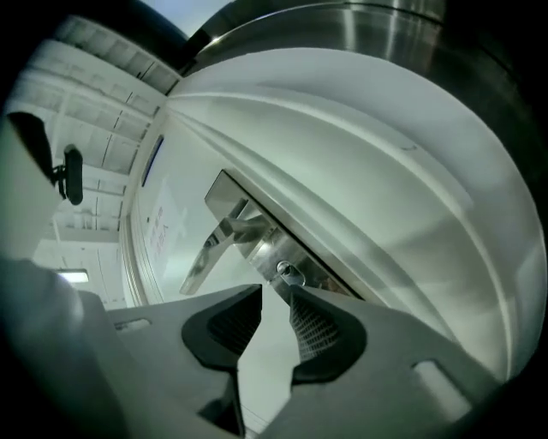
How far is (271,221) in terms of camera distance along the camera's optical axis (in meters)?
0.16

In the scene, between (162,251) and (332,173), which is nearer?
(332,173)

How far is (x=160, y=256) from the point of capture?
322mm

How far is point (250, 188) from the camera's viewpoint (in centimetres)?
18.7

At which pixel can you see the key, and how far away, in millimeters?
[289,273], 144 millimeters

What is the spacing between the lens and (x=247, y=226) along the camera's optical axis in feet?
0.48

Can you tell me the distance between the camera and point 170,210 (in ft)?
0.99

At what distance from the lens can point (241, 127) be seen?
0.15m

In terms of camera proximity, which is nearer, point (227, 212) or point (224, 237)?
point (224, 237)

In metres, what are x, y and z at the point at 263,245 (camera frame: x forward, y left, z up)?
(0.160, 0.014, -0.033)

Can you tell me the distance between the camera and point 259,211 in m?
0.17

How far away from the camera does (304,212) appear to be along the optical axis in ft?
0.41

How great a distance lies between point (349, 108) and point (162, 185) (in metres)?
0.53

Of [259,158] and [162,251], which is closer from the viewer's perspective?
[259,158]

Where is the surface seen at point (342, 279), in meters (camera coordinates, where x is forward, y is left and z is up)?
(0.120, -0.073, -0.063)

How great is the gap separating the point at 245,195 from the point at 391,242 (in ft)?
0.59

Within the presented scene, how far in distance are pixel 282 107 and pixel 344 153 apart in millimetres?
87

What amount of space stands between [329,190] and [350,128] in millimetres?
59
